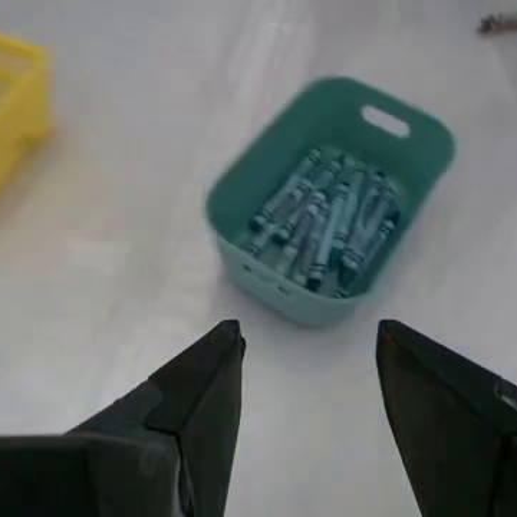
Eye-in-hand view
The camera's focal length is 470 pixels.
Question: The teal-grey crayon at (260, 217) stays put; if you carried the teal basket at (401, 141) there, would you move it right or left across the image?
Answer: left

Question: Does the teal basket at (401, 141) have a width above 8.3 cm?
Answer: Yes.

